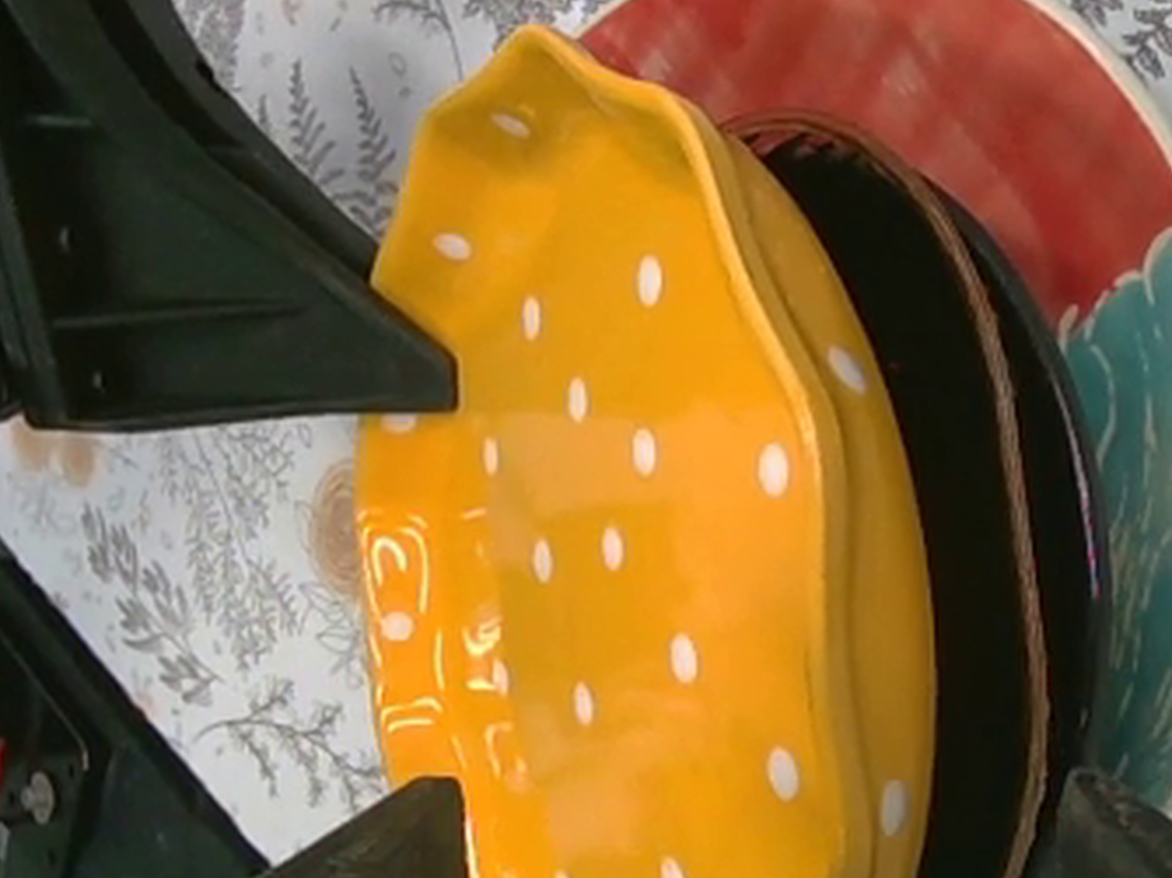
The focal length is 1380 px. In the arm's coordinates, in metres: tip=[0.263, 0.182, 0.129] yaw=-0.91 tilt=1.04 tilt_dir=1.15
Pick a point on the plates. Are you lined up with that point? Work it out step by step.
Plates: at (767, 823)
Going straight down, the gripper lands at: (1032, 760)
Error right in the image ~ -0.040 m
Error up in the image ~ -0.011 m
Image right, in the arm's axes = (cos(yaw), sin(yaw)) = (cos(-0.91), sin(-0.91)) = (0.614, -0.790)
Image up, in the arm's axes = (-sin(yaw), cos(yaw)) = (0.790, 0.614)
Move = error right * image right + error up * image up = -0.040 * (0.614, -0.790) + (-0.011) * (0.790, 0.614) = (-0.033, 0.025) m
New position = tip + move = (0.263, 0.182) + (-0.033, 0.025) = (0.230, 0.207) m
Length of the move = sqrt((-0.033)**2 + 0.025**2) = 0.041 m
Lined up (within 0.02 m)? 0.041 >= 0.02, so no
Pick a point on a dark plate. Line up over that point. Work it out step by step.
Dark plate: at (967, 508)
Going straight down, the gripper lands at: (1032, 760)
Error right in the image ~ -0.011 m
Error up in the image ~ 0.036 m
Image right, in the arm's axes = (cos(yaw), sin(yaw)) = (cos(-0.91), sin(-0.91)) = (0.614, -0.790)
Image up, in the arm's axes = (-sin(yaw), cos(yaw)) = (0.790, 0.614)
Move = error right * image right + error up * image up = -0.011 * (0.614, -0.790) + 0.036 * (0.790, 0.614) = (0.022, 0.031) m
New position = tip + move = (0.263, 0.182) + (0.022, 0.031) = (0.285, 0.213) m
Length of the move = sqrt(0.022**2 + 0.031**2) = 0.038 m
Lined up to begin with (within 0.02 m)? 0.038 >= 0.02, so no
